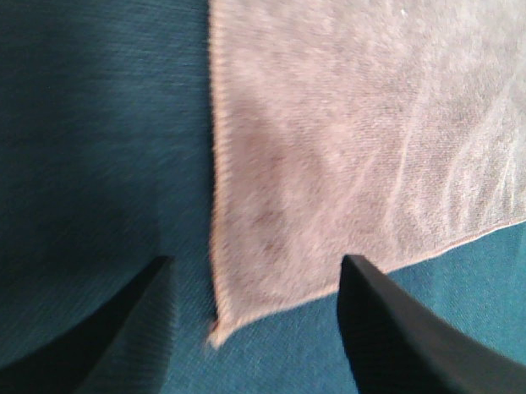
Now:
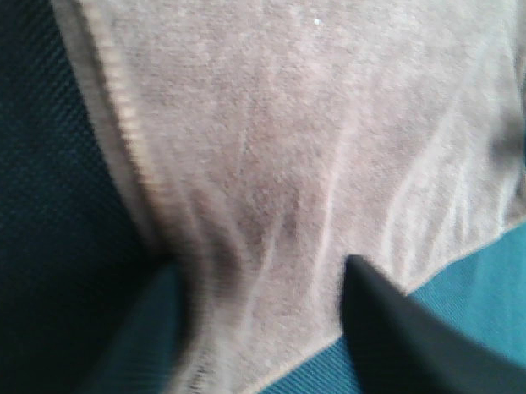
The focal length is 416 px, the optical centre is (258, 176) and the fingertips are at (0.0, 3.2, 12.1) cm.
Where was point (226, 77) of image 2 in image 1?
[342, 44]
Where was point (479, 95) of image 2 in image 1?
out of view
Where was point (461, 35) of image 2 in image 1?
[513, 34]
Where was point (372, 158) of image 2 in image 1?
[438, 125]
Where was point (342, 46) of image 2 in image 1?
[419, 32]
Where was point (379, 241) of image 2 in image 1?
[441, 193]
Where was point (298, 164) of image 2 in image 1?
[385, 115]
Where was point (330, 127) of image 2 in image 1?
[410, 90]
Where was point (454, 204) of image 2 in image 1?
[504, 178]
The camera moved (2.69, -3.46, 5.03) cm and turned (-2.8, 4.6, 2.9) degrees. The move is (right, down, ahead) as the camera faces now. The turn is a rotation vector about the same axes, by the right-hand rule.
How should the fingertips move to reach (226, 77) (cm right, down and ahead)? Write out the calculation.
In image 1: (342, 44)
Lens distortion: small
With the camera's turn undone = (342, 44) rotated by (2.8, -4.6, -2.9) degrees = (302, 20)
Parallax in x = 302 - 226 = 76 px
Pixels from centre = 302 - 258 = 44 px
Depth = (focal length × move right - pixels from centre × move ahead) / parallax = (416 × 2.69 - 44 × 5.03) / 76 = (1119.04 - 221.32) / 76 = 897.72 / 76 = 11.8 cm
Right of the camera = (x - centre x) × depth / focal length = (226 - 258) × 11.8 / 416 = -0.9 cm
Down from the camera = (y - centre y) × depth / focal length = (77 - 176) × 11.8 / 416 = -2.8 cm
From the fingertips = (right, down, depth) - fingertips = (-0.9, -2.8, 11.8) - (0.0, 3.2, 12.1) = (-0.9, -6.0, -0.3) cm
Would the fingertips close on that exact spot? no
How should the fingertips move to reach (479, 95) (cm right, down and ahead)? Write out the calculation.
In image 1: out of view, so can't triangulate
Estimated depth ≈ 23.3 cm
Right of the camera ≈ 12.2 cm
Down from the camera ≈ -4.4 cm
From the fingertips = (right, down, depth) - fingertips = (12.2, -4.4, 23.3) - (0.0, 3.2, 12.1) = (12.2, -7.6, 11.2) cm
Would the fingertips close on that exact spot? no
